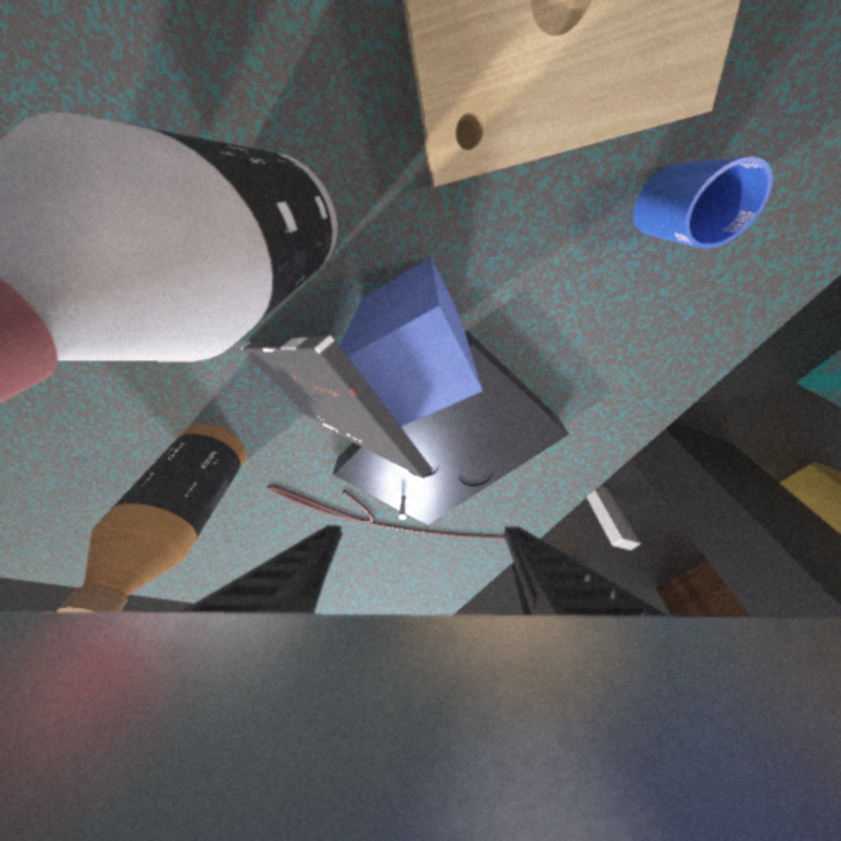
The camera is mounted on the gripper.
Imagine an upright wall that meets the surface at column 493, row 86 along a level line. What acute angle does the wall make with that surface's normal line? 0°
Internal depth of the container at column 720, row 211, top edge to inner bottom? 48 millimetres
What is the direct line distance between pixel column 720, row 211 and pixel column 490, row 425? 194 millimetres
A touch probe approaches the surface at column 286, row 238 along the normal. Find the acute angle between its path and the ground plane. 0°
